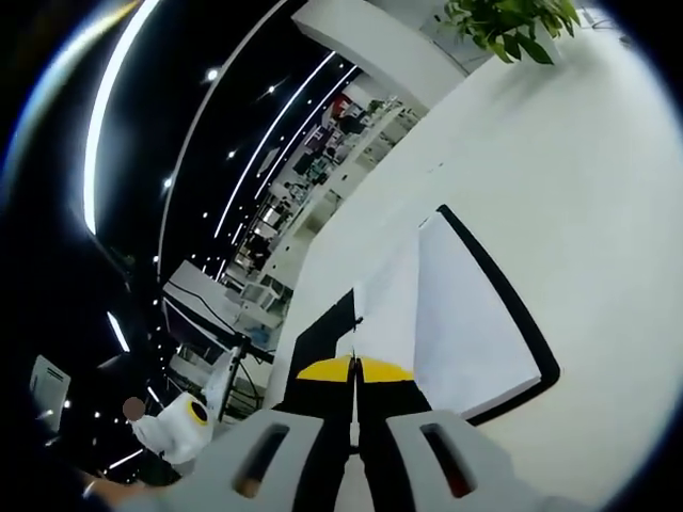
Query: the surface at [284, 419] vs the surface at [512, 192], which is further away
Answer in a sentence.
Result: For the surface at [284, 419] versus the surface at [512, 192], the deeper object is the surface at [512, 192].
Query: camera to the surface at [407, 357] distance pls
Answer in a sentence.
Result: From the viewpoint of this photo, the surface at [407, 357] is 22.9 centimetres away.
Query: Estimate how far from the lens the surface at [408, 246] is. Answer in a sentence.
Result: From the lens, the surface at [408, 246] is about 36.5 centimetres away.
